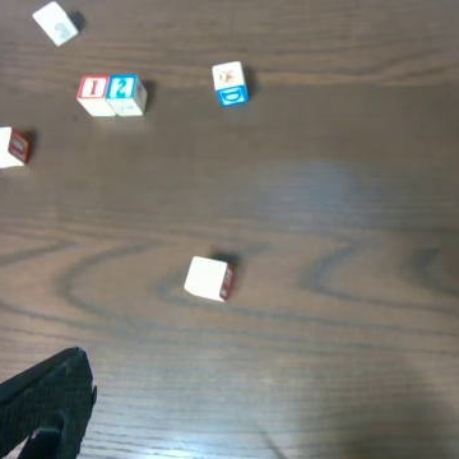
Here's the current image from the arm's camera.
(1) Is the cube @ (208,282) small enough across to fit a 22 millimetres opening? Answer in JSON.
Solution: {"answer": false}
